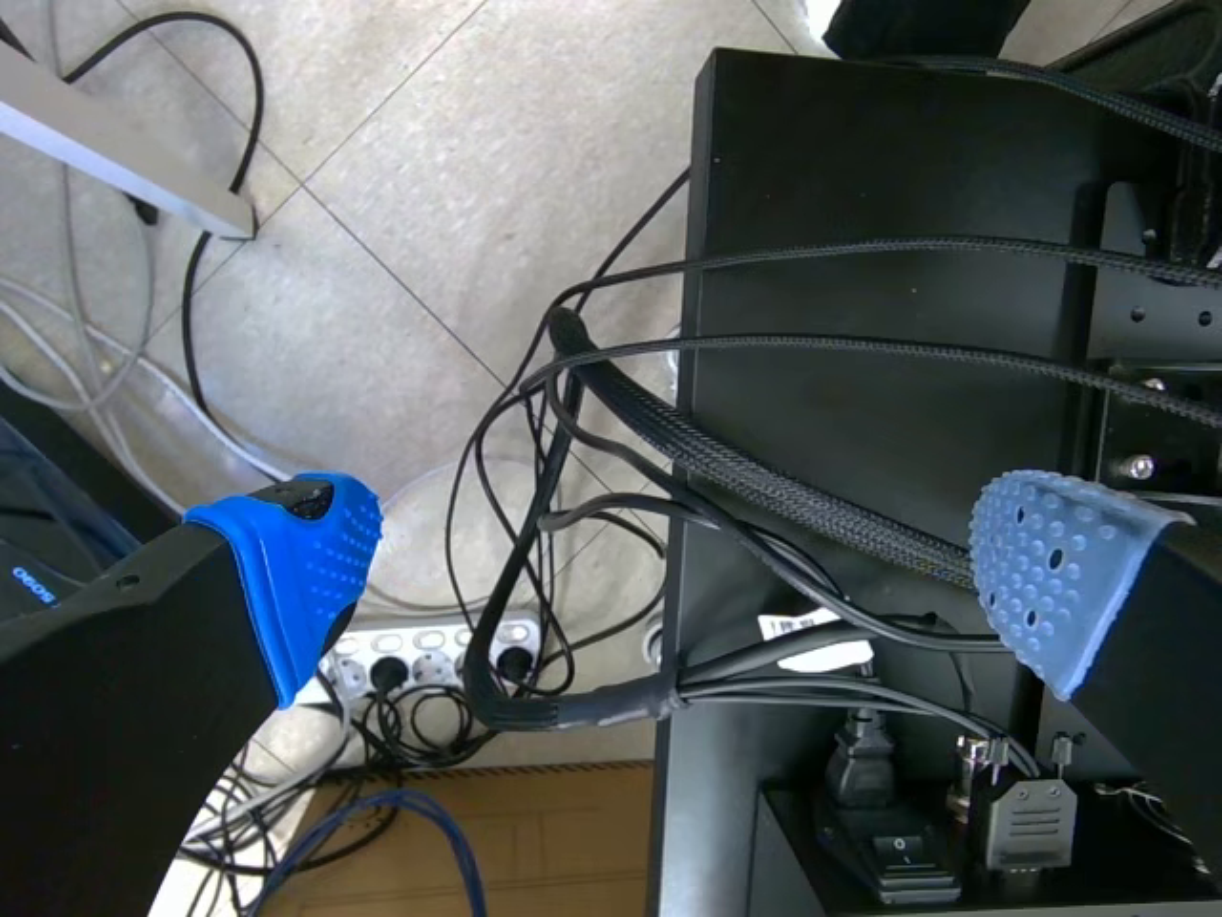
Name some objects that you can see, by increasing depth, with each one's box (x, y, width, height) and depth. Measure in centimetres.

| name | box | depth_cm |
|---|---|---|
| black cable | [880, 55, 342, 98] | 26.1 |
| black cable | [550, 309, 672, 281] | 26.6 |
| black cable | [538, 493, 306, 105] | 27.3 |
| black cable | [680, 674, 361, 104] | 28.1 |
| black power plug | [825, 709, 70, 99] | 28.6 |
| brown cardboard box | [262, 764, 391, 153] | 68.9 |
| blue cable | [248, 789, 239, 128] | 72.9 |
| white power strip | [296, 609, 244, 94] | 75.4 |
| white cable | [183, 651, 168, 193] | 78.1 |

